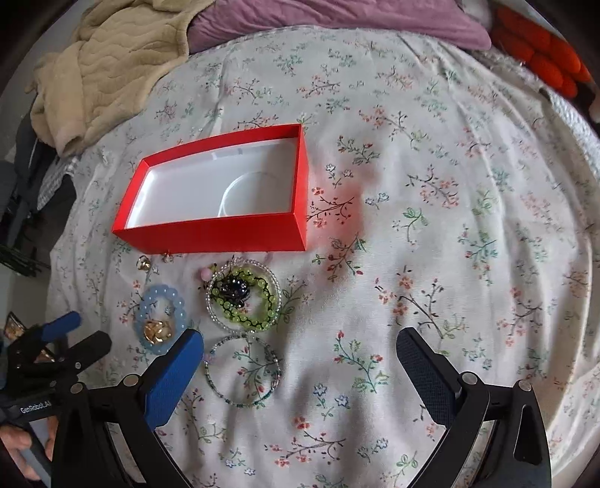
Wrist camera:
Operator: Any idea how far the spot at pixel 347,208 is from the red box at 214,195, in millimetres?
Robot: 114 millimetres.
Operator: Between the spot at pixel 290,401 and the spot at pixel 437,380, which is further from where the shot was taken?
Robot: The spot at pixel 290,401.
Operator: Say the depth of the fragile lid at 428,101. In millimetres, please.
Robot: I can't spot any fragile lid.
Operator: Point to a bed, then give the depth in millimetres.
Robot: 431,225, 172 millimetres
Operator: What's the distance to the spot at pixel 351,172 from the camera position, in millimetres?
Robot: 205 millimetres.
